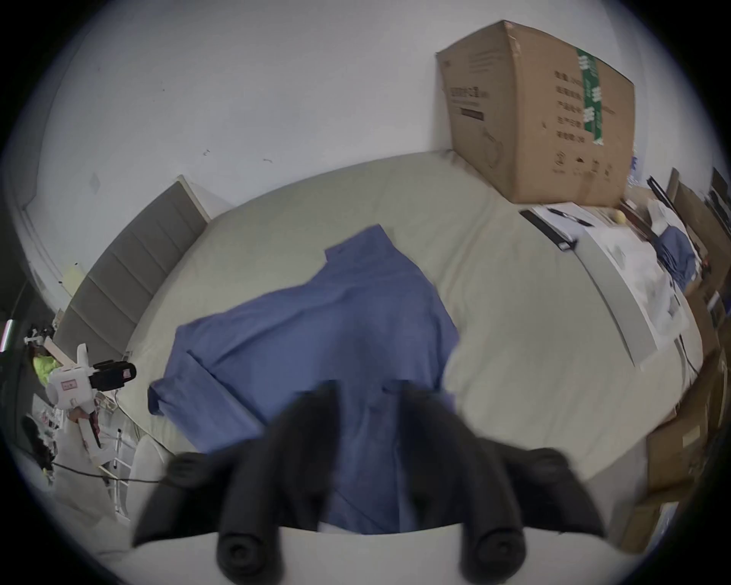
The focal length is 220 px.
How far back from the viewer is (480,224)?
43.3 cm

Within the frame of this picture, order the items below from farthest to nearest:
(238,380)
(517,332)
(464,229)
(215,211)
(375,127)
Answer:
(215,211), (375,127), (464,229), (238,380), (517,332)

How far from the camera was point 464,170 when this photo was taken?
65.0 cm

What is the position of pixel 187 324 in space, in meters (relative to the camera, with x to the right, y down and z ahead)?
(-0.486, 0.087, 0.459)

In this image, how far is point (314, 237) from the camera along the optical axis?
1.819 ft

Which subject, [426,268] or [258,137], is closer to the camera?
[426,268]

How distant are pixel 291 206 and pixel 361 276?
547 millimetres

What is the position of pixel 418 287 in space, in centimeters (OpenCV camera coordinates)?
(8.8, -0.9, 35.4)

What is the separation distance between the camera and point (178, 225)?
89.1 cm

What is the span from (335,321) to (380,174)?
2.149 feet

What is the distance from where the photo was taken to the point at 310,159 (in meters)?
0.933

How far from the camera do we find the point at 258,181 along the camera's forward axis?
1.007m

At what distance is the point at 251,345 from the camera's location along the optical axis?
1.177 ft

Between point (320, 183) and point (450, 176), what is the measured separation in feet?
1.779

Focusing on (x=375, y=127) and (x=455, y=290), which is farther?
(x=375, y=127)

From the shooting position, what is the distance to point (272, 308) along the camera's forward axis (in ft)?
1.304

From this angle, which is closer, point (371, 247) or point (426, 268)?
point (426, 268)

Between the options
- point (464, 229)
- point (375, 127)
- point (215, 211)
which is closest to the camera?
point (464, 229)

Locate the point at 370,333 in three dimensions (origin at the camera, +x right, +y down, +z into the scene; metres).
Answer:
(0.007, 0.061, 0.320)

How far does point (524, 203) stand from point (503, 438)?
0.575 m

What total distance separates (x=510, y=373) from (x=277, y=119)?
123.1 cm

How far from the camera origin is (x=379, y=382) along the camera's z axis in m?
0.272
